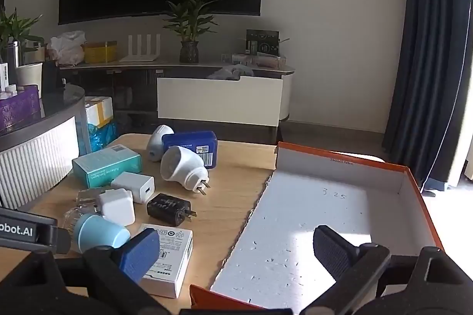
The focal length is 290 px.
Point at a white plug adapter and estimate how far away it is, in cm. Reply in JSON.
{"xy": [183, 166], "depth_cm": 39.8}
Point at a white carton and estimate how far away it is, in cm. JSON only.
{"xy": [162, 280], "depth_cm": 22.7}
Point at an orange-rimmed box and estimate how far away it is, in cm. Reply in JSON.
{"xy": [369, 201], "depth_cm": 40.8}
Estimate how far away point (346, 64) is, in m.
1.611
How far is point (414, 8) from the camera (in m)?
1.234
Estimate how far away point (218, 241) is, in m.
0.318
